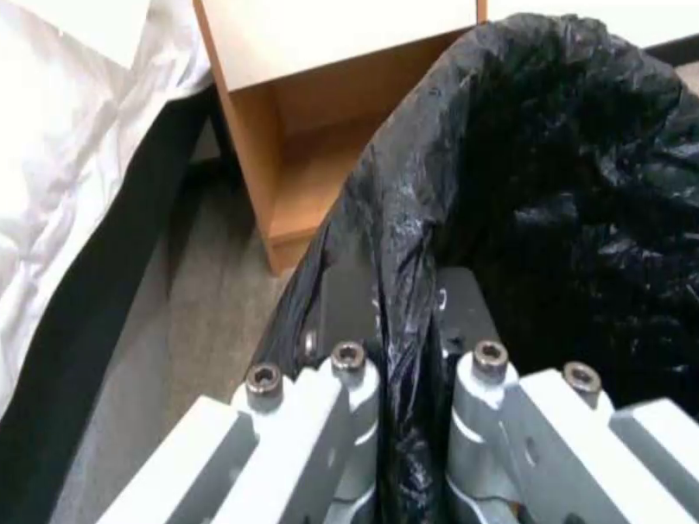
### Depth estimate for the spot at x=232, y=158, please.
100.1 centimeters

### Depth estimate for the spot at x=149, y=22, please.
41.6 centimeters

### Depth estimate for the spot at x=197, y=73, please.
60.0 centimeters

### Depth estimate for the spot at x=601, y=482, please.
6.5 centimeters

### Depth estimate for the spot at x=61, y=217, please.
32.3 centimeters

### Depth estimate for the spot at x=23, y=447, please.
30.2 centimeters

